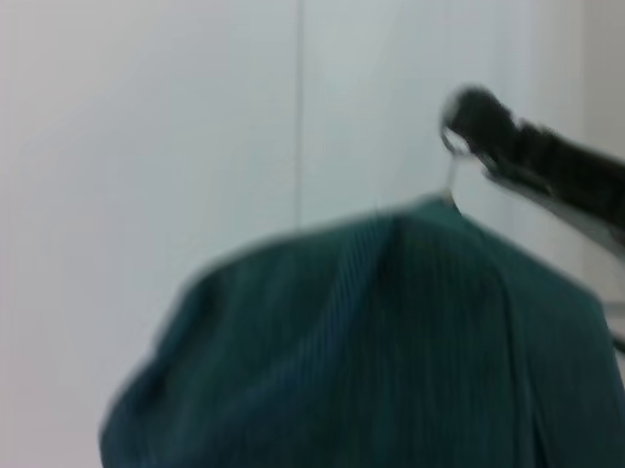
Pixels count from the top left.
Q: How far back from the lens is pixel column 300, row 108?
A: approximately 74.1 cm
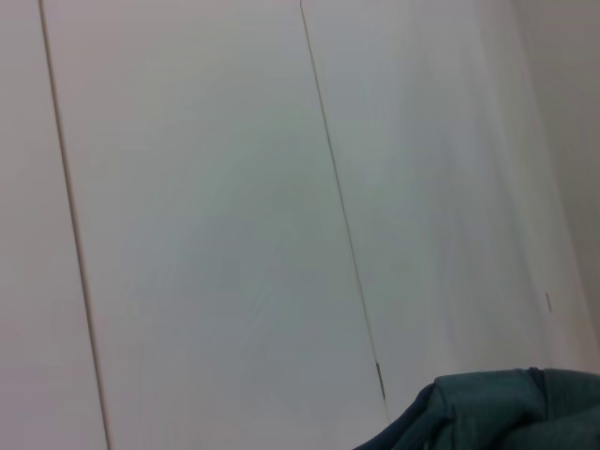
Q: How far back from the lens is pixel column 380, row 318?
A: approximately 70.1 cm
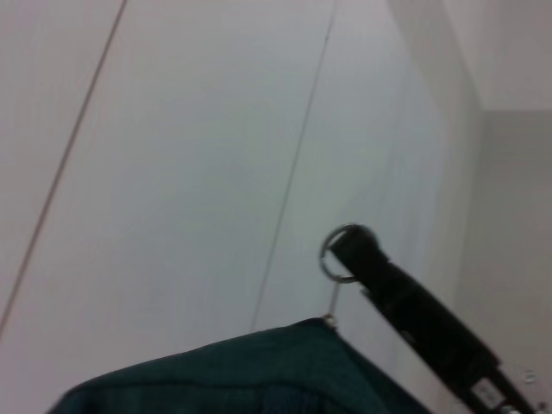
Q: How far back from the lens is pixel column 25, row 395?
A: approximately 45.6 cm
